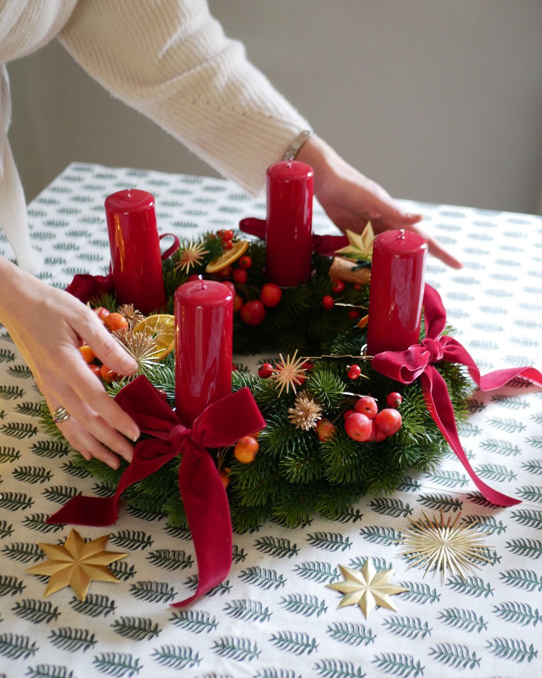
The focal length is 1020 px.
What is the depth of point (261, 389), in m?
1.041
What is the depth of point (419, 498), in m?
1.016
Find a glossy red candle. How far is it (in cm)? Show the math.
Pixel: (202, 346)
Endpoints: (191, 424), (206, 280)
Span in pixels = sqrt((206 - 191)^2 + (424 - 280)^2) = 145 px
True span ≈ 13.5 cm
Distance = focal length * true span / span in pixels = 1020 * 13.5 / 145 = 95.0 cm
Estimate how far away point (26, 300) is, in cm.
98.5
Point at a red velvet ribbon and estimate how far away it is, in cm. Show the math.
Pixel: (191, 471)
Endpoints: (150, 383), (173, 605)
Span in pixels = sqrt((173 - 150)^2 + (605 - 383)^2) = 223 px
True span ≈ 20.9 cm
Distance = focal length * true span / span in pixels = 1020 * 20.9 / 223 = 95.6 cm
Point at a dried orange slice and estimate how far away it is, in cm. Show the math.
Pixel: (159, 332)
Endpoints: (149, 315), (170, 352)
Span in pixels = sqrt((170 - 149)^2 + (352 - 315)^2) = 43 px
True span ≈ 4.6 cm
Distance = focal length * true span / span in pixels = 1020 * 4.6 / 43 = 109.1 cm
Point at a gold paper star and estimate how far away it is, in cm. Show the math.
Pixel: (75, 563)
Endpoints: (27, 572), (127, 553)
Span in pixels = sqrt((127 - 27)^2 + (572 - 553)^2) = 102 px
True span ≈ 9.4 cm
Distance = focal length * true span / span in pixels = 1020 * 9.4 / 102 = 94.0 cm
